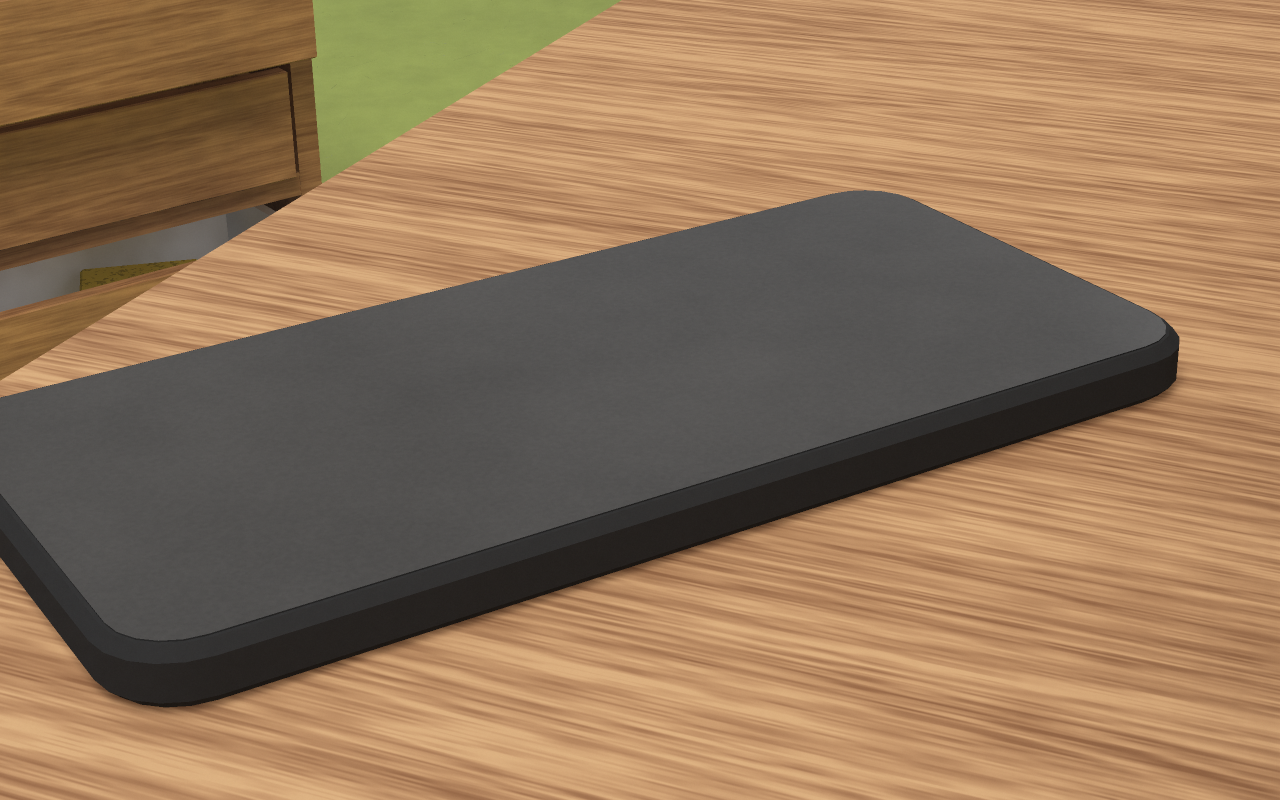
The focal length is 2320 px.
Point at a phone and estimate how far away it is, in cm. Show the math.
Position in the image: (534, 434)
Opposite edges: (12, 572), (1125, 299)
Apparent span = √((1125 − 12)² + (572 − 299)²) = 1146 px
Actual span ≈ 15.7 cm
Depth = focal length × actual span / apparent span = 2320 × 15.7 / 1146 = 31.8 cm
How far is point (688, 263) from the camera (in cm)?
34.5
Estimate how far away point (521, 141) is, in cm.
42.1
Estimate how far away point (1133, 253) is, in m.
0.367
